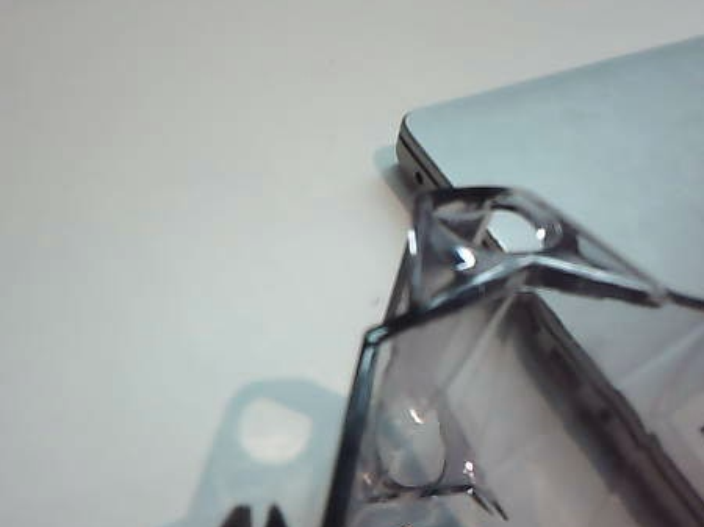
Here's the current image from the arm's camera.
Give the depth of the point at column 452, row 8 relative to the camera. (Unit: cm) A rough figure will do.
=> Roughly 35 cm.
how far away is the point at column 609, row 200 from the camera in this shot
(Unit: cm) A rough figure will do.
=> Roughly 25 cm.
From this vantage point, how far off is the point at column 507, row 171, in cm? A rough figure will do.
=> Roughly 25 cm.
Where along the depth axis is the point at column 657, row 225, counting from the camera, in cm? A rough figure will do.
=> Roughly 24 cm.
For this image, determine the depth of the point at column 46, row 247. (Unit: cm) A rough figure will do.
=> Roughly 22 cm.
